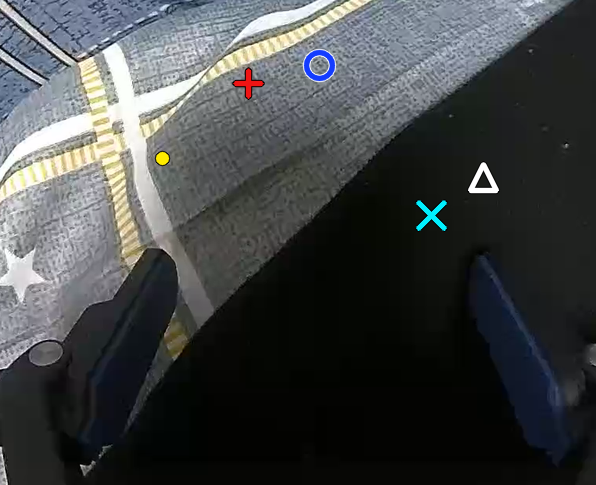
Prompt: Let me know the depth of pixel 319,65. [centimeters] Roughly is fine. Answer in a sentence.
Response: Pixel 319,65 has a depth from the camera of 16 cm.

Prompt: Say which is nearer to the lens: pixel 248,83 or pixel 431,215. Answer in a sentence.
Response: When pixel 248,83 and pixel 431,215 are compared by distance to the camera, the closer is pixel 431,215.

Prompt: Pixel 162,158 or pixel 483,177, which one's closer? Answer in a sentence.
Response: Out of pixel 483,177 and pixel 162,158, closest to the camera is pixel 483,177.

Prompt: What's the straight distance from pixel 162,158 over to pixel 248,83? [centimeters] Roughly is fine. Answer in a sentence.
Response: The distance from pixel 162,158 to pixel 248,83 is 4 cm.

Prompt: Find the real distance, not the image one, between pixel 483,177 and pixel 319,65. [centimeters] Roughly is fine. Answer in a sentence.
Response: A straight line from pixel 483,177 to pixel 319,65 would be 7 cm long.

